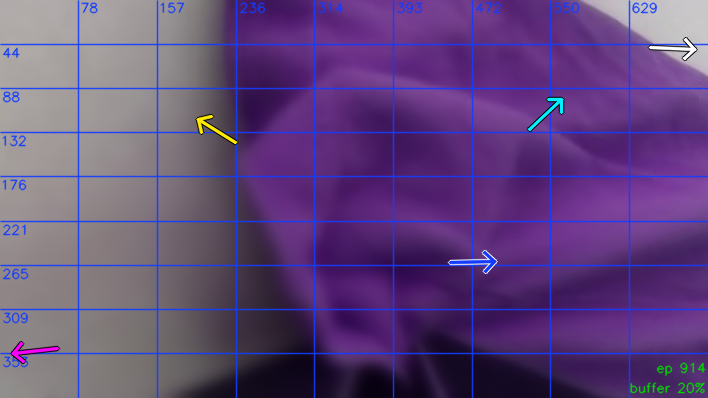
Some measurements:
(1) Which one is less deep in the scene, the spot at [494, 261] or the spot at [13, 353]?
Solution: the spot at [13, 353]
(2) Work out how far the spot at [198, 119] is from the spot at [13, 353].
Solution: 0.067 m
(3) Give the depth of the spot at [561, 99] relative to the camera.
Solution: 0.148 m
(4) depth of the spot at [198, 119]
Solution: 0.104 m
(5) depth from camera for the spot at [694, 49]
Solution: 0.207 m
